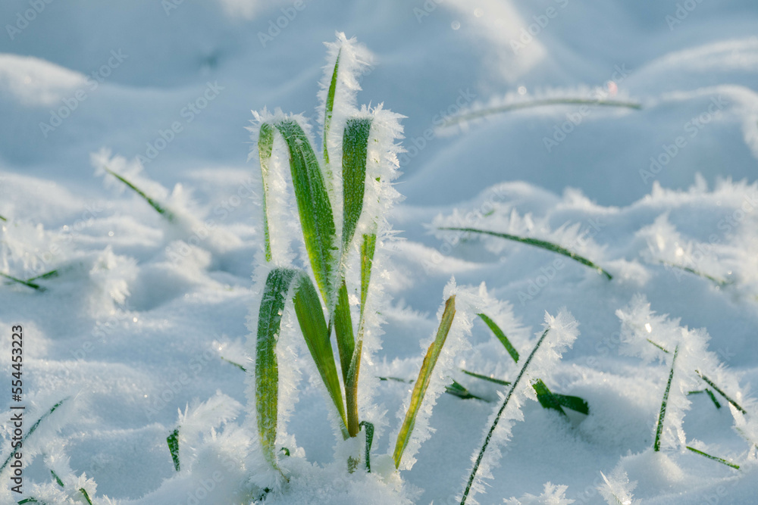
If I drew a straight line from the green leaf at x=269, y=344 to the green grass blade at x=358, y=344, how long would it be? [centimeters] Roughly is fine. 2 cm
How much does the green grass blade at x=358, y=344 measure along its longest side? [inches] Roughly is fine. 2 in
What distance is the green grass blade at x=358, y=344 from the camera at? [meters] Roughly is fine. 0.19 m
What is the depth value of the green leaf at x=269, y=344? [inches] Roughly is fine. 7 in
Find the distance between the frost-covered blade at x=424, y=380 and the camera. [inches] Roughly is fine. 7 in
